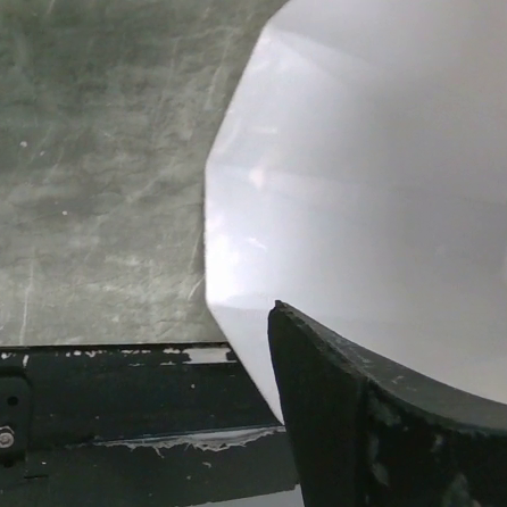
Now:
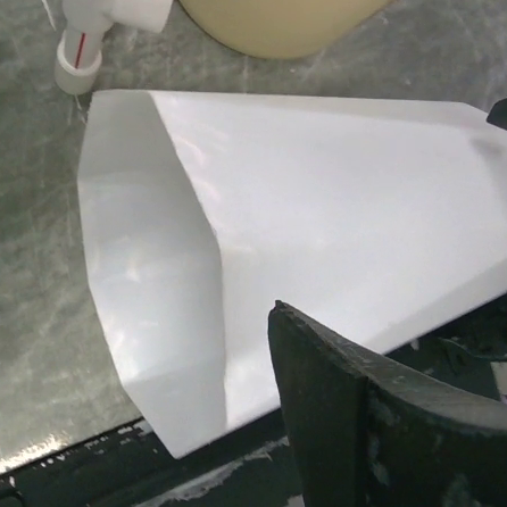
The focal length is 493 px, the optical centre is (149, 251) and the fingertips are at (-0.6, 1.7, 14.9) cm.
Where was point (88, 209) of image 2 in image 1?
[254, 72]
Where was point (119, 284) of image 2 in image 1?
[238, 182]
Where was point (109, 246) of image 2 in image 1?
[250, 131]
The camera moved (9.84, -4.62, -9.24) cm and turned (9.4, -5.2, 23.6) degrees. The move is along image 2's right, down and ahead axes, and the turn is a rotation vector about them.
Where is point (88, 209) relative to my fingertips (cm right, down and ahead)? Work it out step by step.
In image 1: (254, 72)
Lens distortion: small
Without the rotation = (254, 72) rotated by (-9.4, 5.2, -23.6) degrees = (232, 120)
Shift in x = 232 − 88 = 144 px
Pixels from centre = 232 − 149 = 83 px
Depth = (focal length × move right − pixels from centre × move ahead) ÷ shift = (493 × 9.84 − 83 × (-9.24)) ÷ 144 = (4851.12 − (-766.92)) ÷ 144 = 5618.04 ÷ 144 = 39.0 cm
Right of the camera = (x − centre x) × depth ÷ focal length = (88 − 149) × 39.0 ÷ 493 = -4.8 cm
Down from the camera = (y − centre y) × depth ÷ focal length = (209 − 251) × 39.0 ÷ 493 = -3.3 cm
Offset = (right, down, depth) − fingertips = (-4.8, -3.3, 39.0) − (-0.6, 1.7, 14.9) = (-4.2, -5.0, 24.1) cm
If I closed now, would that point be between the fingertips? no
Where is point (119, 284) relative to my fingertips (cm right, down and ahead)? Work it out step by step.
In image 1: (238, 182)
Lens distortion: small
Without the rotation = (238, 182) rotated by (-9.4, 5.2, -23.6) degrees = (263, 222)
Shift in x = 263 − 119 = 144 px
Pixels from centre = 263 − 149 = 114 px
Depth = (focal length × move right − pixels from centre × move ahead) ÷ shift = (493 × 9.84 − 114 × (-9.24)) ÷ 144 = (4851.12 − (-1053.36)) ÷ 144 = 5904.48 ÷ 144 = 41.0 cm
Right of the camera = (x − centre x) × depth ÷ focal length = (119 − 149) × 41.0 ÷ 493 = -2.5 cm
Down from the camera = (y − centre y) × depth ÷ focal length = (284 − 251) × 41.0 ÷ 493 = 2.7 cm
Offset = (right, down, depth) − fingertips = (-2.5, 2.7, 41.0) − (-0.6, 1.7, 14.9) = (-1.9, 1.0, 26.1) cm
If I closed now, would that point be between the fingertips? no
